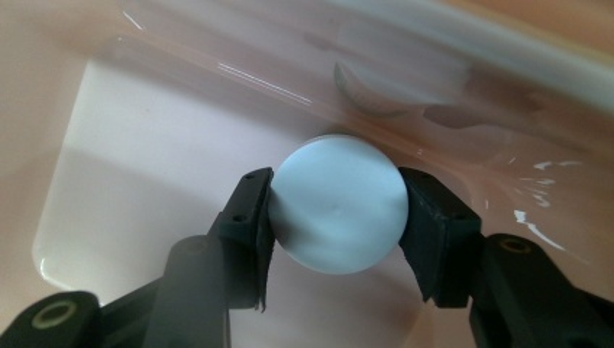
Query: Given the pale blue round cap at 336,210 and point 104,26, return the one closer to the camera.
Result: the pale blue round cap at 336,210
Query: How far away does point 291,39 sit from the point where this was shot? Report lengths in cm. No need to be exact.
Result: 15 centimetres
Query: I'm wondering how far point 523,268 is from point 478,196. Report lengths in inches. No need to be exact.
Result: 4 inches
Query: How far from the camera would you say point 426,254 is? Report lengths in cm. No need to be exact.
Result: 8 centimetres
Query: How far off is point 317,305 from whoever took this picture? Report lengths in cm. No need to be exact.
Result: 16 centimetres
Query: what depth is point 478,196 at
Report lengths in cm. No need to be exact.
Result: 15 centimetres
